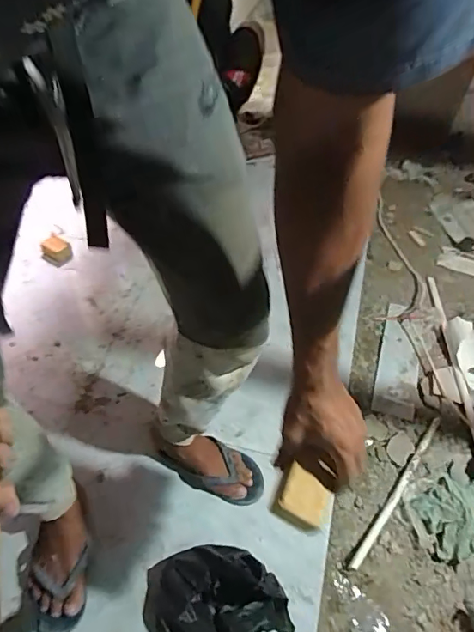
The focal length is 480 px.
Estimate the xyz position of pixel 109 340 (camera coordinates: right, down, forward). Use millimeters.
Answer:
(-335, 68, 1237)

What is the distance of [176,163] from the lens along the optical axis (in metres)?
0.51

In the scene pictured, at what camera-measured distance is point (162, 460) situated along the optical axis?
992 mm

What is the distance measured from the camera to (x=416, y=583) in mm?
867

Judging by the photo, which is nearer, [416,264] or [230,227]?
[230,227]

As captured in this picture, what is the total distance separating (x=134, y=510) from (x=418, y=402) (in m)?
0.73

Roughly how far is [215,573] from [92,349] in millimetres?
664

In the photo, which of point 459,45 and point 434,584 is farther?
point 434,584

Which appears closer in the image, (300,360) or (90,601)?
(300,360)

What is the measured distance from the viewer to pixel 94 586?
0.80 metres

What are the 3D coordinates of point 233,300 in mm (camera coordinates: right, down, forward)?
(-5, -15, 568)

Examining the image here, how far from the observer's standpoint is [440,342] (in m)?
1.31

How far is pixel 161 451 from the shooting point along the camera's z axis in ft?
3.28

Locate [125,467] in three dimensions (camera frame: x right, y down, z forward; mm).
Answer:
(-240, 327, 982)

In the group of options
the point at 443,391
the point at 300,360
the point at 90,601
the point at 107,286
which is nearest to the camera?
the point at 300,360

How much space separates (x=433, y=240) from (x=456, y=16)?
1.50 meters

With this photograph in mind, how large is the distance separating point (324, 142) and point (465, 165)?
1.93 metres

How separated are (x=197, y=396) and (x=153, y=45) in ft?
1.54

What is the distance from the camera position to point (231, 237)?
0.56m

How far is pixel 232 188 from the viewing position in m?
0.54

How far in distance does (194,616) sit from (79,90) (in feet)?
2.42

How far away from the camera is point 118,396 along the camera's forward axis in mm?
1098

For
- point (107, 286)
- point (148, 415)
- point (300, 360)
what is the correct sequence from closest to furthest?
point (300, 360), point (148, 415), point (107, 286)
